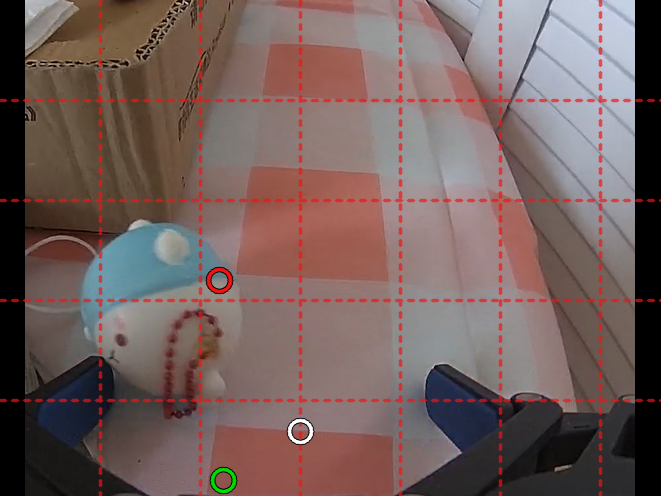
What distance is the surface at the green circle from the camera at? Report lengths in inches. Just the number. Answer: 5
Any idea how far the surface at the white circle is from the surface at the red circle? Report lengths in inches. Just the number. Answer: 2
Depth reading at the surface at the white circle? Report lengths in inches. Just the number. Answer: 5
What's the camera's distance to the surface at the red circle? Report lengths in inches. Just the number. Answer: 5
